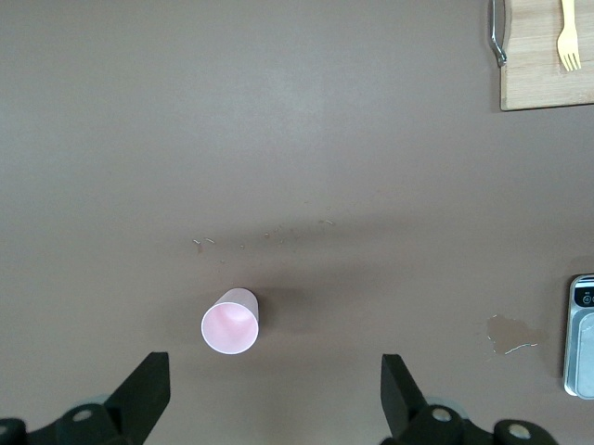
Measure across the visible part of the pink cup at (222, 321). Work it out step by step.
Actual size ≈ 8.2 cm
Opposite edges: (202, 321), (257, 321)
Size in pixels = 257 - 202 = 55 px
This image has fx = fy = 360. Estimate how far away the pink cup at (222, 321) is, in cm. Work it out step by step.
Distance = focal length · actual size / size in pixels = 360 · 8.2 / 55 = 53.7 cm
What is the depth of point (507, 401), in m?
0.596
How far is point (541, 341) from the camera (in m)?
0.575
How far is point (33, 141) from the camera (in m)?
0.513
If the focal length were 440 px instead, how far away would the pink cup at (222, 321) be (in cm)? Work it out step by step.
Distance = focal length · actual size / size in pixels = 440 · 8.2 / 55 = 65.6 cm
